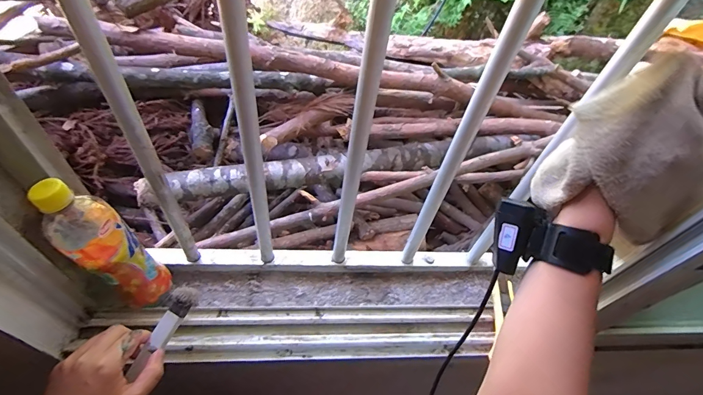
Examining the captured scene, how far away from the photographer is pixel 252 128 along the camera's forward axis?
34.2 cm

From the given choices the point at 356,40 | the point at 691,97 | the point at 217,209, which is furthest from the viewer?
the point at 356,40

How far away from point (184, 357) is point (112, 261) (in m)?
0.14

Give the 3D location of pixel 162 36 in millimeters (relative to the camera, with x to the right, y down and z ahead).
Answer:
(-361, -309, 690)

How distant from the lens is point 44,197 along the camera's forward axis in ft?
1.09

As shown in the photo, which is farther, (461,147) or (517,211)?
(461,147)

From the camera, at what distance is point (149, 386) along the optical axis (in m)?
0.37

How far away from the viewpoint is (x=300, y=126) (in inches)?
32.74

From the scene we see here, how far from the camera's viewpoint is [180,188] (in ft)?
2.57

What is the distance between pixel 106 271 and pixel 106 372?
111 mm

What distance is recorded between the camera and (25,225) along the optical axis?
38.1 cm

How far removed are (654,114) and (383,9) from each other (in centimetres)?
21.4

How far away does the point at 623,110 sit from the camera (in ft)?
0.91

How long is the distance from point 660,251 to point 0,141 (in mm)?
603

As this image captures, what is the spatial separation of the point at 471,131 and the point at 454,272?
297 mm

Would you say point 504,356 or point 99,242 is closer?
point 504,356

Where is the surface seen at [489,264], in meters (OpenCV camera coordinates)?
(0.219, 0.106, 0.571)

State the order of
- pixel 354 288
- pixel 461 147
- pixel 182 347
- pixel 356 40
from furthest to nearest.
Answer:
pixel 356 40 > pixel 354 288 > pixel 182 347 > pixel 461 147

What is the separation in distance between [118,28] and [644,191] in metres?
0.83

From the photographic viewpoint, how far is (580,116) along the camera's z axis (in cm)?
29.8

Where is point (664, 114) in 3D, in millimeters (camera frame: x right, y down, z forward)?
(228, -60, 263)

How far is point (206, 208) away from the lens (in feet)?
3.01

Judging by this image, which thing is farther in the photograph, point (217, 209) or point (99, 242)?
point (217, 209)
